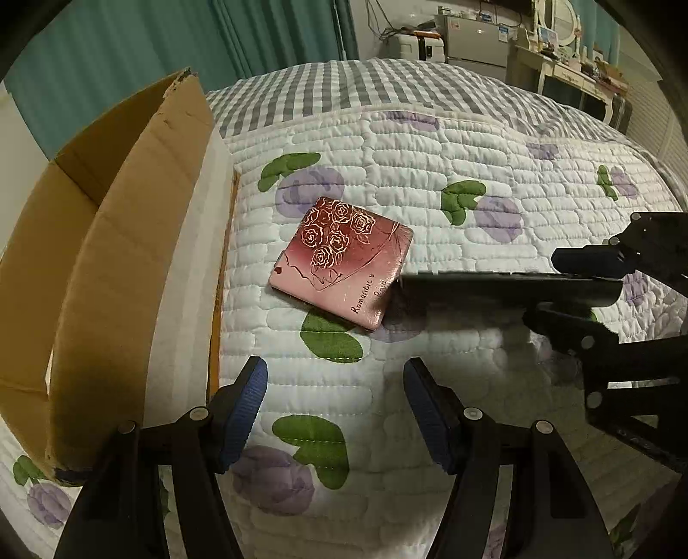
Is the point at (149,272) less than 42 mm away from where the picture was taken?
No
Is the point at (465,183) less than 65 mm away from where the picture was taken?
No
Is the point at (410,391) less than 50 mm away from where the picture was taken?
No
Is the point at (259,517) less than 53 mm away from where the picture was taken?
No
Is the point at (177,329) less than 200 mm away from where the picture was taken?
Yes
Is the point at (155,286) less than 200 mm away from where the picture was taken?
Yes
